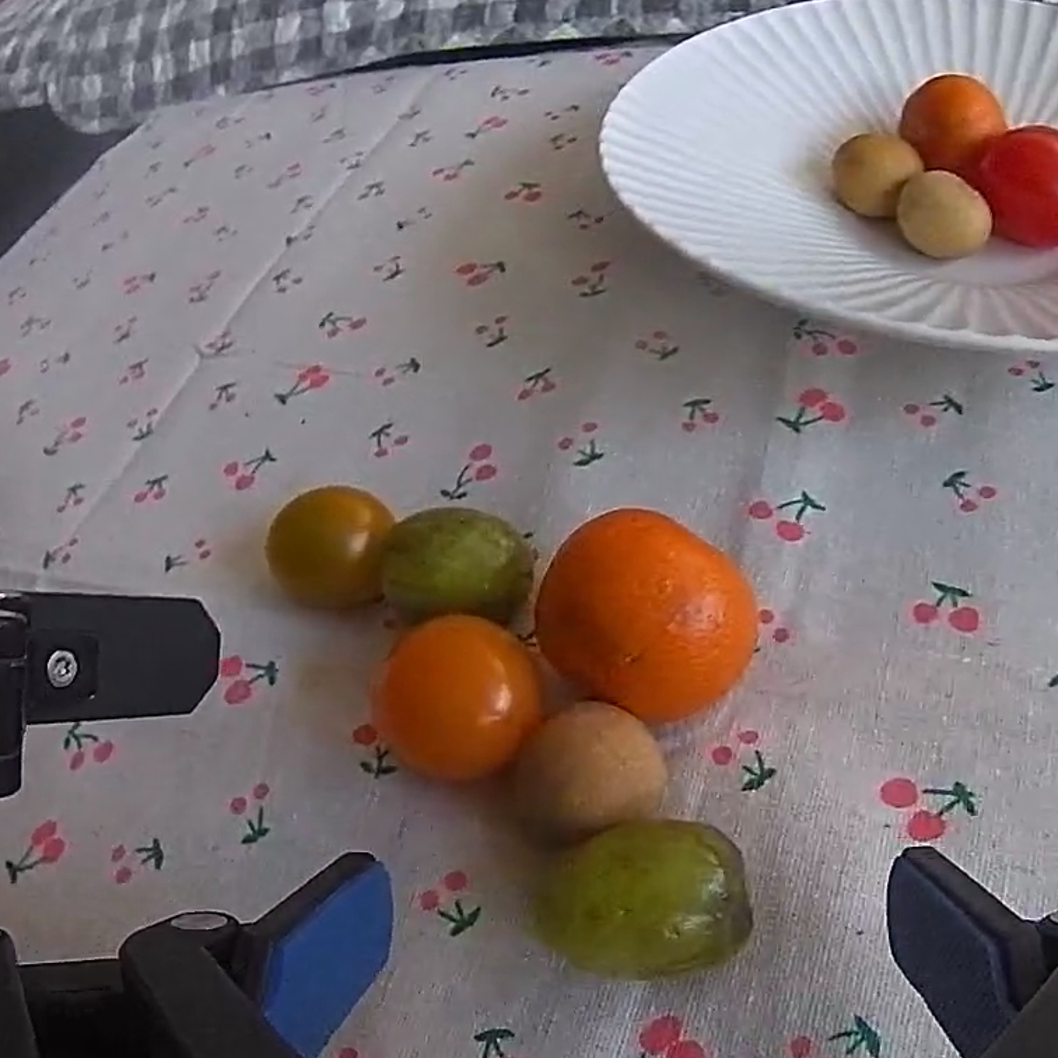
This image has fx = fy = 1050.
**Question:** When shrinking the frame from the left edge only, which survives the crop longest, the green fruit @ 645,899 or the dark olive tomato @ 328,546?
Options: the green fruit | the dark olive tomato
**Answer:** the green fruit

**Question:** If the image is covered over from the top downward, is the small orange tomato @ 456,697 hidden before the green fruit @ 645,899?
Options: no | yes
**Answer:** yes

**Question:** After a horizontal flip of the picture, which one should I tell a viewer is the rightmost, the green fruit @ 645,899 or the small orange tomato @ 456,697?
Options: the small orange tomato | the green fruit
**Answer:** the small orange tomato

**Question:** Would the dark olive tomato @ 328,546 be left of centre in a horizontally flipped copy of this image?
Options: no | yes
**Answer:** no

